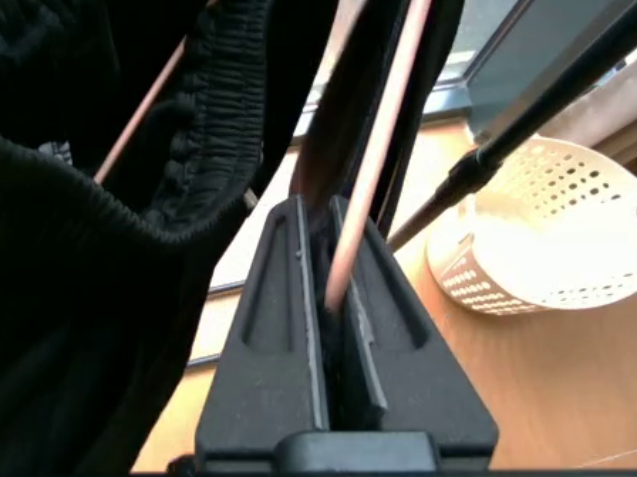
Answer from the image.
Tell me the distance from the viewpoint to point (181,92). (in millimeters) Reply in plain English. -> The camera sees point (181,92) at a depth of 221 mm.
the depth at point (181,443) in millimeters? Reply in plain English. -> The distance from the camera to point (181,443) is 1065 mm.
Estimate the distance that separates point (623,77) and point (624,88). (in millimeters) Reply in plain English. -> The estimated distance from point (624,88) to point (623,77) is 26 mm.
